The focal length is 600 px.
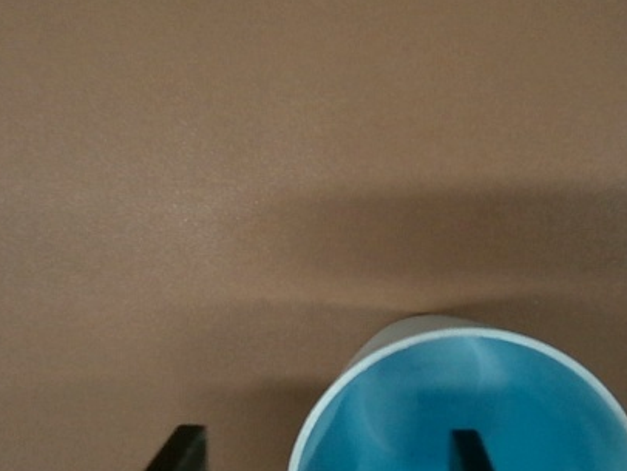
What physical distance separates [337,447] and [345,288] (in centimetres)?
5.2

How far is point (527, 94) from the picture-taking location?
7.80 inches

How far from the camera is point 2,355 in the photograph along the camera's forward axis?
217 millimetres

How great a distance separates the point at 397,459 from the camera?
0.663 ft

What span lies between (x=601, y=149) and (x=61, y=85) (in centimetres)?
18.6

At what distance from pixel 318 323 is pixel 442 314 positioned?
42mm

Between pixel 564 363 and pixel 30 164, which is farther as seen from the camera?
pixel 30 164

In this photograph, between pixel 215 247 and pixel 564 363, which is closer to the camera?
pixel 564 363

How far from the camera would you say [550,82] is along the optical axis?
19.7 centimetres

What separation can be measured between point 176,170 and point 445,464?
0.137 meters

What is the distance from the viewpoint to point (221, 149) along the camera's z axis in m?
0.208

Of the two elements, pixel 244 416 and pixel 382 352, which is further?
pixel 244 416

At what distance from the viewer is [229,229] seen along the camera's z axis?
0.209 metres

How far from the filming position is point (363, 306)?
20.5cm

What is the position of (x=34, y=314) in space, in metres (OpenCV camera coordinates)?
(-0.096, 0.027, 0.215)

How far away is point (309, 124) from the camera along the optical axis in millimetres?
205

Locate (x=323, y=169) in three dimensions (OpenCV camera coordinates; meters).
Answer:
(0.004, -0.023, 0.205)

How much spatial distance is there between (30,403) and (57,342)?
0.024 meters

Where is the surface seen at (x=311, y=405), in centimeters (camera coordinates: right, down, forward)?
(0.0, 5.9, 20.7)

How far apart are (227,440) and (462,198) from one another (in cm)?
11.7

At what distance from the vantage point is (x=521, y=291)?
19.9cm
